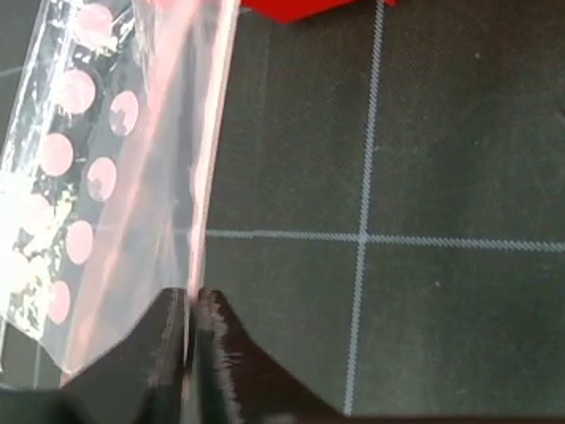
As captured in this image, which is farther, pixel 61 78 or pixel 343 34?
pixel 61 78

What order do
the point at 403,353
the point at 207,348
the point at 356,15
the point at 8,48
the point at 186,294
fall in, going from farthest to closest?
the point at 8,48, the point at 356,15, the point at 403,353, the point at 186,294, the point at 207,348

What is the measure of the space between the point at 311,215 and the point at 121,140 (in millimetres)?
132

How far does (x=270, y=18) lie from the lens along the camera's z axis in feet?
0.954

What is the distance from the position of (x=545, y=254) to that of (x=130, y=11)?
253 mm

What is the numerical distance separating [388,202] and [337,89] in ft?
0.177

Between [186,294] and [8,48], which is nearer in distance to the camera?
[186,294]

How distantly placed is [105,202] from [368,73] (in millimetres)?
166

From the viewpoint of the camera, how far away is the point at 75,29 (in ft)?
1.239

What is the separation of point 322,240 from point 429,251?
45mm

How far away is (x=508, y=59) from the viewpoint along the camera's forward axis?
228mm

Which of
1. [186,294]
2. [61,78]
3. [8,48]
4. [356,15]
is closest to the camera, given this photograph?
[186,294]

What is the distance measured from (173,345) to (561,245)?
0.152 metres

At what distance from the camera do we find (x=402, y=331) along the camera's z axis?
0.237 meters

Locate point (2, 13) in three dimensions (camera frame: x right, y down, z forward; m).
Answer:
(-0.206, -0.147, 0.438)

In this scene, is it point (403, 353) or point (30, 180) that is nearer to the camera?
point (403, 353)

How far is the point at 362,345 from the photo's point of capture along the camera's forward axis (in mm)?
245

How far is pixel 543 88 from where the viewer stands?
8.68 inches

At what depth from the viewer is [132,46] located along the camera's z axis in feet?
1.126

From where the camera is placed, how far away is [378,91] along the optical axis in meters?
0.255

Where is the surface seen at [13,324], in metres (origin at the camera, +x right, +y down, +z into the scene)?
(-0.174, 0.073, 0.381)

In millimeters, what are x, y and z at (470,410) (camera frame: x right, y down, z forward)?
(64, 68, 220)

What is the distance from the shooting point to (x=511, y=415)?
212 mm
